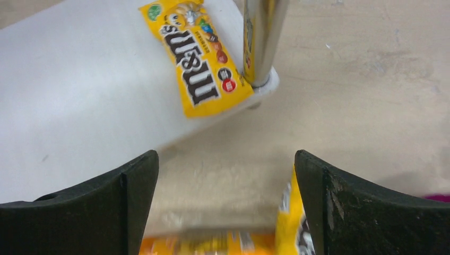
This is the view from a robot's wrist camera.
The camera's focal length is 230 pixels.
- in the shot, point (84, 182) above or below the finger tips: below
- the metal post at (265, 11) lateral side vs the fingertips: right
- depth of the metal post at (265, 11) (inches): 5
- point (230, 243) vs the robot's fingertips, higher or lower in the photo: lower
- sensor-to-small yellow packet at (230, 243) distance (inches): 8
